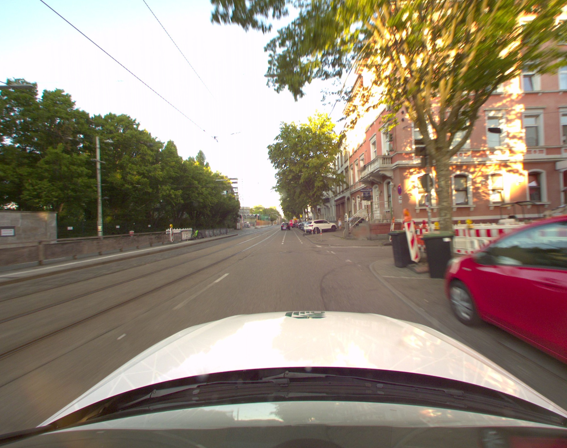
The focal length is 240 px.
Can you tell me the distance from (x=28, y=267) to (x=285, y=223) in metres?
40.4

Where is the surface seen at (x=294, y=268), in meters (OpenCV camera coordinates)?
(0.38, 1.41, 7.81)

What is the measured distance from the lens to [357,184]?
28.1 meters

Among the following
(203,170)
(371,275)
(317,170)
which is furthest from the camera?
(203,170)

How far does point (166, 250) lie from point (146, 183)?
1621 centimetres

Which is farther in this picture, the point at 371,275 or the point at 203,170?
the point at 203,170

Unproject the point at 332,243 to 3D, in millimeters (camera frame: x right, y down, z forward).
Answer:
(3089, 1221, 14916)

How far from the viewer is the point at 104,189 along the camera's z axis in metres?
27.4

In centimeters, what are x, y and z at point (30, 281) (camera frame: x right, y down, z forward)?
(-778, 176, 818)

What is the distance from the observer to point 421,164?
735 cm

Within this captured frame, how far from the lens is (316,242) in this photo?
55.2 ft

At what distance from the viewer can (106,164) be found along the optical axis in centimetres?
2720

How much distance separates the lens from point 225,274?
755 cm

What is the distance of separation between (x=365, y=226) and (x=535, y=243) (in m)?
15.4

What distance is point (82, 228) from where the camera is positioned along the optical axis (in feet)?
85.4

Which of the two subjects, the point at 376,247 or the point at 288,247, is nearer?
the point at 376,247

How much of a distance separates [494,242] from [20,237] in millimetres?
29406

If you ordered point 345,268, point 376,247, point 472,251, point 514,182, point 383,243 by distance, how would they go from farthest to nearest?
point 514,182 → point 383,243 → point 376,247 → point 345,268 → point 472,251

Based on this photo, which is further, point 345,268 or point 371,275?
point 345,268

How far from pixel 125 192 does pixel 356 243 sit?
25283mm

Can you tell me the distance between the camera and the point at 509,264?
2376mm

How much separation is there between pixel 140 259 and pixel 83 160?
55.8ft

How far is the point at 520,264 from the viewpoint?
2256 mm
